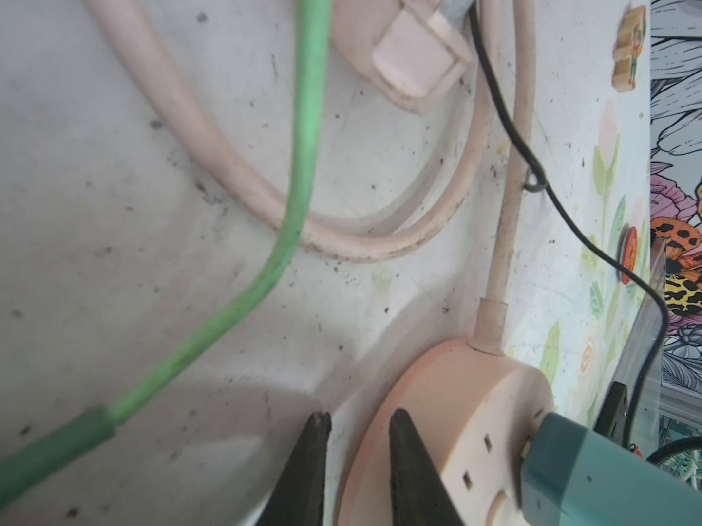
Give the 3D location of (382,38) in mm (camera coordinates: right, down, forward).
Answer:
(6, -41, 62)

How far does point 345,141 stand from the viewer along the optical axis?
87 mm

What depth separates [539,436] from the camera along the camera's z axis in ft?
0.379

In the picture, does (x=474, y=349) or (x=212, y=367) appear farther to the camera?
(x=474, y=349)

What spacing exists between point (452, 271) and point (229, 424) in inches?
3.51

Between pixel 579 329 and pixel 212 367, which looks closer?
pixel 212 367

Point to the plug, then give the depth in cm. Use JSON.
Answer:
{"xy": [613, 480], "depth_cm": 9.9}

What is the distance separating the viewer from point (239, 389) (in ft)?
0.274

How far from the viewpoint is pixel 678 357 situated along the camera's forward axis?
1.648 feet

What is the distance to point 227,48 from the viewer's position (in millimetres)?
67

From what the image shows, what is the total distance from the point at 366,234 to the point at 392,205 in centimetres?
1.3

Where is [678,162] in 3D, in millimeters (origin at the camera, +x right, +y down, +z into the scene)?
(377, -108, 362)

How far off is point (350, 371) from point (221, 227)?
0.189ft

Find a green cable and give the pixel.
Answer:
(298,167)

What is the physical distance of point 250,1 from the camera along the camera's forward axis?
0.068 meters

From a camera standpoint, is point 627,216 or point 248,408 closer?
point 248,408

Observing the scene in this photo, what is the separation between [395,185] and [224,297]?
2.28 inches

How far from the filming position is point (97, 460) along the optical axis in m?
0.068

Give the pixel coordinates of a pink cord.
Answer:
(505, 217)

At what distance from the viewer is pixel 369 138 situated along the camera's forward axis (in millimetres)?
92
